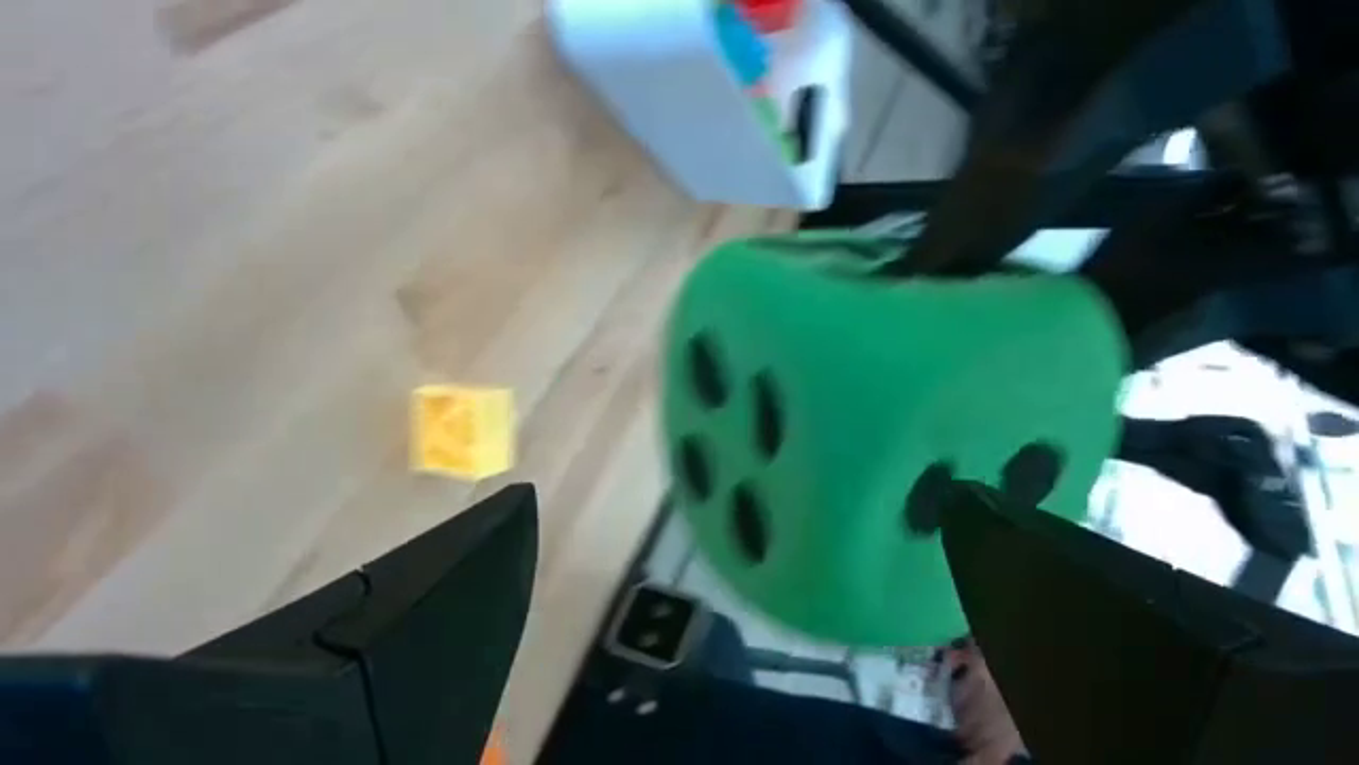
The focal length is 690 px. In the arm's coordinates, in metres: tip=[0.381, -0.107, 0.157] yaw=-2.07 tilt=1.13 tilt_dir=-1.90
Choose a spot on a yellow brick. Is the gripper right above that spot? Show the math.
Yellow brick: pixel (459, 415)
Going straight down, the gripper lands at: (155, 410)
Offset right in the image ≈ 0.088 m
Offset up in the image ≈ -0.017 m
Image right, in the arm's axes = (cos(yaw), sin(yaw)) = (cos(-2.07), sin(-2.07)) = (-0.479, -0.878)
Image up, in the arm's axes = (-sin(yaw), cos(yaw)) = (0.878, -0.479)
Move = offset right × image right + offset up × image up = 0.088 × (-0.479, -0.878) + (-0.017) × (0.878, -0.479) = (-0.057, -0.069) m
Goal = tip + move = (0.381, -0.107) + (-0.057, -0.069) = (0.324, -0.176) m
Distance to move = √((-0.057)² + (-0.069)²) = 0.089 m
Lined up (within 0.02 m)? 0.089 ≥ 0.02, so no
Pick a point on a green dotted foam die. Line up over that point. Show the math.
Green dotted foam die: pixel (861, 385)
Going straight down, the gripper lands at: (155, 410)
Offset right in the image ≈ 0.019 m
Offset up in the image ≈ 0.017 m
Image right, in the arm's axes = (cos(yaw), sin(yaw)) = (cos(-2.07), sin(-2.07)) = (-0.479, -0.878)
Image up, in the arm's axes = (-sin(yaw), cos(yaw)) = (0.878, -0.479)
Move = offset right × image right + offset up × image up = 0.019 × (-0.479, -0.878) + 0.017 × (0.878, -0.479) = (0.006, -0.025) m
Goal = tip + move = (0.381, -0.107) + (0.006, -0.025) = (0.387, -0.132) m
Distance to move = √(0.006² + (-0.025)²) = 0.026 m
Lined up before moving (within 0.02 m)? 0.026 ≥ 0.02, so no
